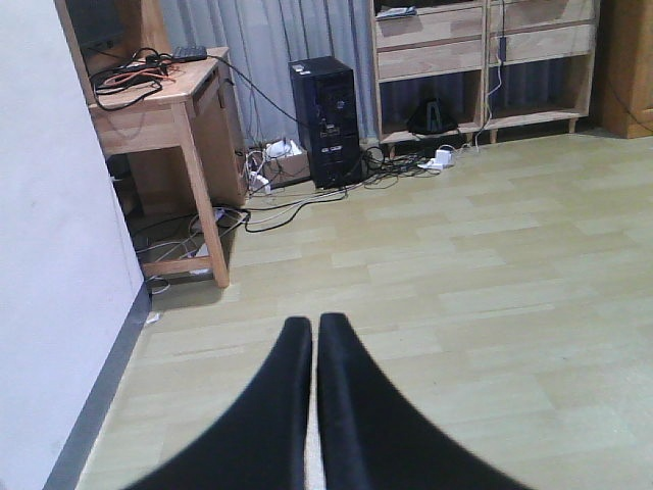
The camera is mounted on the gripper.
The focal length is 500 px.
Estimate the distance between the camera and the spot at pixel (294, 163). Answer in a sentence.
In camera coordinates, the spot at pixel (294, 163) has a depth of 272 cm.
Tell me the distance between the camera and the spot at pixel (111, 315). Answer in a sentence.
The spot at pixel (111, 315) lies at roughly 152 cm from the camera.
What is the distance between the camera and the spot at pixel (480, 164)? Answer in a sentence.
The spot at pixel (480, 164) lies at roughly 268 cm from the camera.
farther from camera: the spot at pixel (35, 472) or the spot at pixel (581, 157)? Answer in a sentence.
Between the spot at pixel (35, 472) and the spot at pixel (581, 157), the one lying at greater depth is the spot at pixel (581, 157).
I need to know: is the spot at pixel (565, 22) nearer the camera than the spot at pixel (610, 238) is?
no
